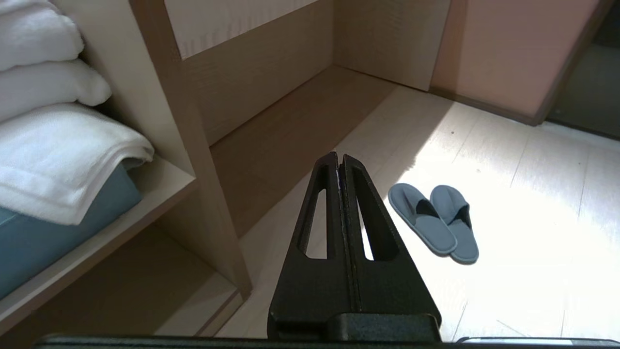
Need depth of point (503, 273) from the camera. Roughly 820 mm from the viewpoint.
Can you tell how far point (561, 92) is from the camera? I'd estimate 1172 mm.
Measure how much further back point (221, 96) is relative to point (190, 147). Point (221, 96) is 684 mm farther back.
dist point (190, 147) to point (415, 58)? It comes to 1221 mm.
